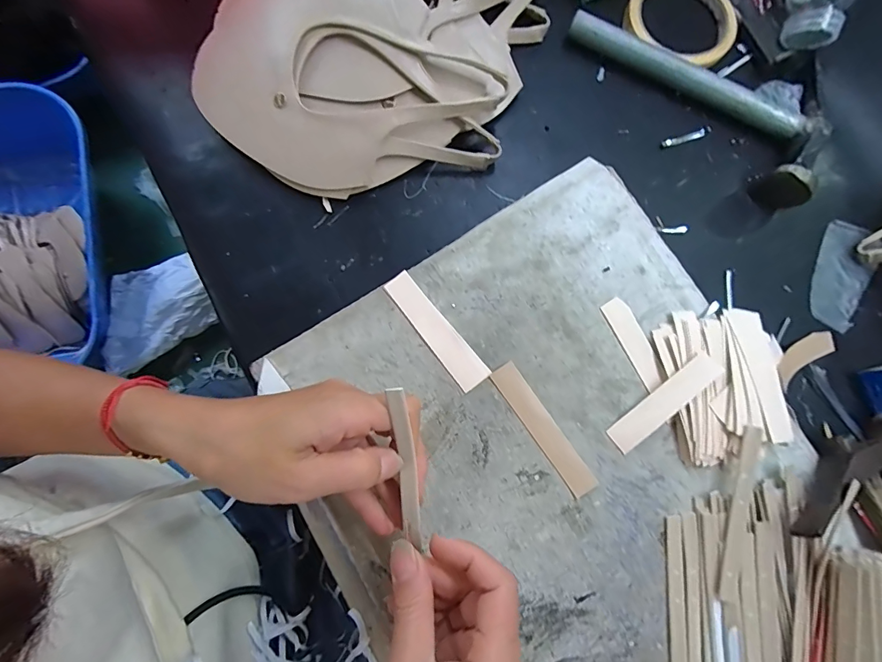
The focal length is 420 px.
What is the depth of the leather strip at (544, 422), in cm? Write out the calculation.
Edge pixels: (499, 368), (588, 492)
Real span: about 10.1 cm
Span in the image = sqrt((588 - 499)^2 + (492 - 368)^2) = 153 px
Distance from the camera = focal length * real span / span in the image = 420 * 10.1 / 153 = 27.7 cm
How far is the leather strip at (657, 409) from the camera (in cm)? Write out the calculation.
Edge pixels: (615, 444), (715, 361)
Real span: about 8.7 cm
Span in the image = sqrt((715 - 615)^2 + (444 - 361)^2) = 130 px
Distance from the camera = focal length * real span / span in the image = 420 * 8.7 / 130 = 28.1 cm
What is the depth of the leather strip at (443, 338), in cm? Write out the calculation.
Edge pixels: (391, 280), (479, 384)
Real span: about 9.2 cm
Span in the image = sqrt((479 - 391)^2 + (384 - 280)^2) = 136 px
Distance from the camera = focal length * real span / span in the image = 420 * 9.2 / 136 = 28.4 cm
